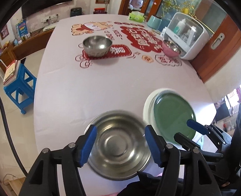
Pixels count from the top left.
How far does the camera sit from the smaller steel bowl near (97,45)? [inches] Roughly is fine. 13 in
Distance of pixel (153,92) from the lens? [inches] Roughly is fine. 12 in
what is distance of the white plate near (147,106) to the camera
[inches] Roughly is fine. 11 in
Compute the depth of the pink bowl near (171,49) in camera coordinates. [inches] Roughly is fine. 16 in
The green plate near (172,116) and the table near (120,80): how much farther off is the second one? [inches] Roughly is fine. 2 in
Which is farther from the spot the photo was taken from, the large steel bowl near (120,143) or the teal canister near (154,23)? the teal canister
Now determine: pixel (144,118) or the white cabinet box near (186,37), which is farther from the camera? the white cabinet box near (186,37)
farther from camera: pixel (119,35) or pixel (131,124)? pixel (119,35)
